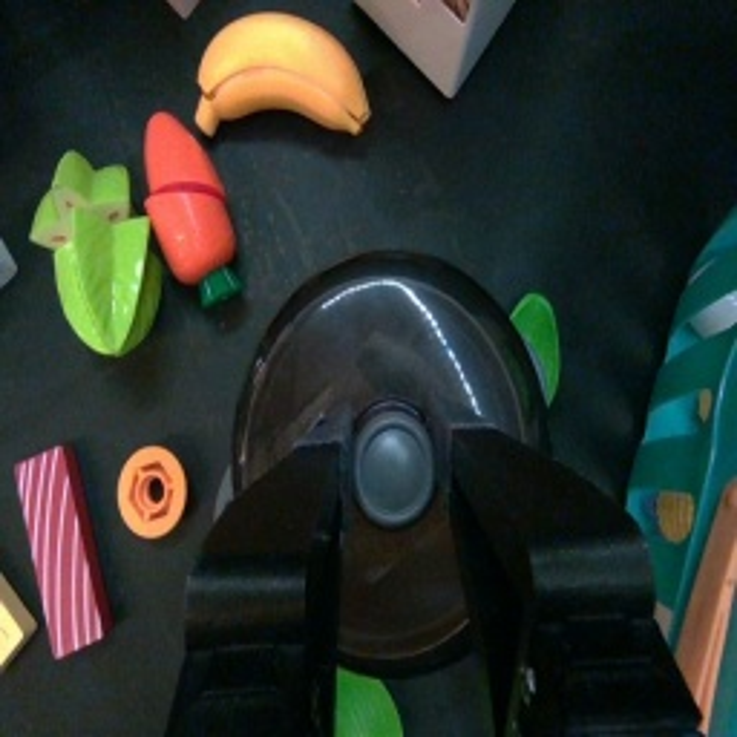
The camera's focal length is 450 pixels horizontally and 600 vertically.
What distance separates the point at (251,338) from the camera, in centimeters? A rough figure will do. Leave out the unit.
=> 26
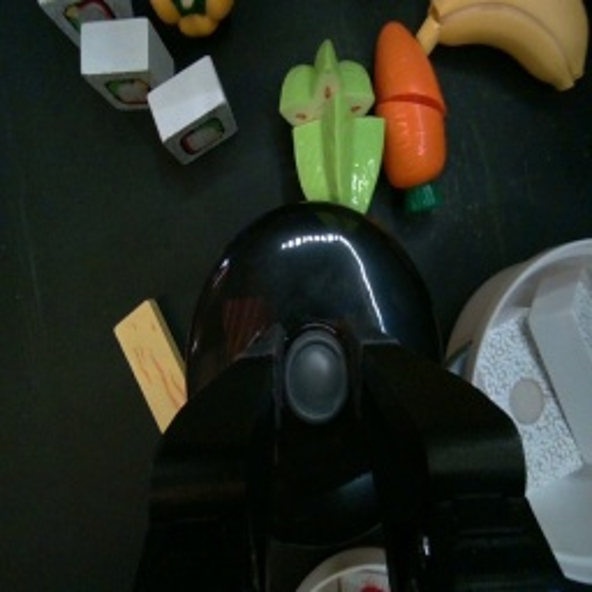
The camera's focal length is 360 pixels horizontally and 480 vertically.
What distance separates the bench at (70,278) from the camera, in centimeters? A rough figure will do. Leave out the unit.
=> 24
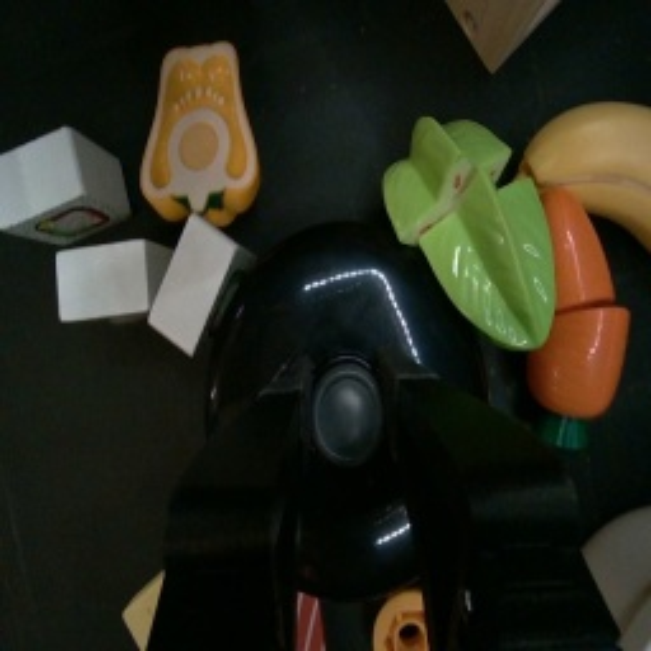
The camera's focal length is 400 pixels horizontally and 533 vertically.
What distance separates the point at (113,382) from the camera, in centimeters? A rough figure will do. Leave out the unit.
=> 22
